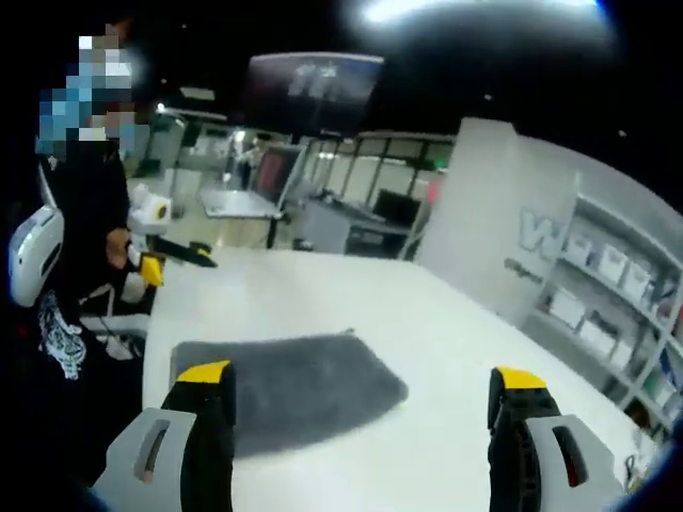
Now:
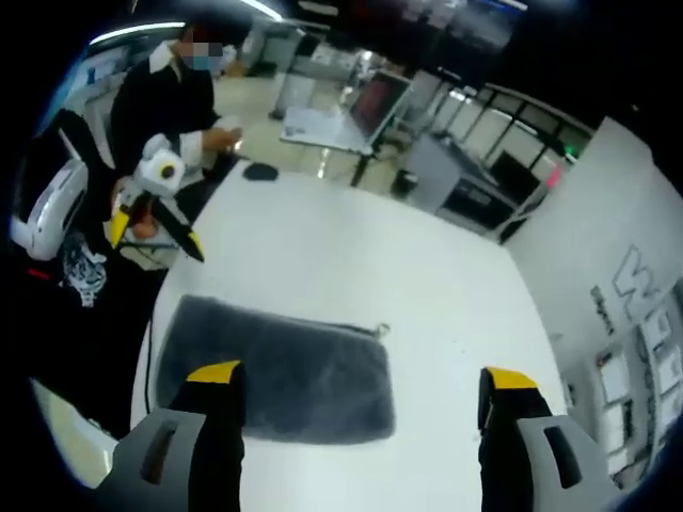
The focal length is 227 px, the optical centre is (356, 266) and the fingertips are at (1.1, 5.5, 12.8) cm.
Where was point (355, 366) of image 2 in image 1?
[346, 354]
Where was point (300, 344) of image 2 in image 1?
[294, 354]
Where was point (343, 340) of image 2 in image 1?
[327, 340]
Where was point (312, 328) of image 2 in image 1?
[298, 339]
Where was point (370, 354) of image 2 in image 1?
[354, 344]
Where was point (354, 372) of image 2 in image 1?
[348, 359]
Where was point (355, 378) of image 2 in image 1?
[352, 362]
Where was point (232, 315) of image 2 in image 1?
[225, 348]
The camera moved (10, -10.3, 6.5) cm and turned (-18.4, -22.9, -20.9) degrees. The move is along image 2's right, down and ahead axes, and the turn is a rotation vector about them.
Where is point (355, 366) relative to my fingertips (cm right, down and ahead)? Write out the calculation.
In image 1: (346, 354)
Lens distortion: small
With the camera's turn undone = (346, 354) rotated by (18.4, 22.9, 20.9) degrees = (419, 287)
Parallax in y = 287 - 366 = -79 px
Pixels from centre = 287 - 266 = 21 px
Depth = (focal length * move down - pixels from centre * move ahead) / parallax = (227 * (-10.3) - 21 * 6.5) / (-79) = (-2338.1 - 136.5) / (-79) = -2474.6 / (-79) = 31.3 cm
Right of the camera ~ -0.1 cm
Down from the camera ~ 14.9 cm
From the fingertips = (right, down, depth) - fingertips = (-0.1, 14.9, 31.3) - (1.1, 5.5, 12.8) = (-1.2, 9.4, 18.5) cm
Between the fingers? no
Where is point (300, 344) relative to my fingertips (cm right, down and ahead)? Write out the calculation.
In image 1: (294, 354)
Lens distortion: small
With the camera's turn undone = (294, 354) rotated by (18.4, 22.9, 20.9) degrees = (374, 267)
Parallax in y = 267 - 344 = -77 px
Pixels from centre = 267 - 266 = 1 px
Depth = (focal length * move down - pixels from centre * move ahead) / parallax = (227 * (-10.3) - 1 * 6.5) / (-77) = (-2338.1 - 6.5) / (-77) = -2344.6 / (-77) = 30.4 cm
Right of the camera ~ -8.0 cm
Down from the camera ~ 11.2 cm
From the fingertips = (right, down, depth) - fingertips = (-8.0, 11.2, 30.4) - (1.1, 5.5, 12.8) = (-9.1, 5.7, 17.6) cm
Between the fingers? no
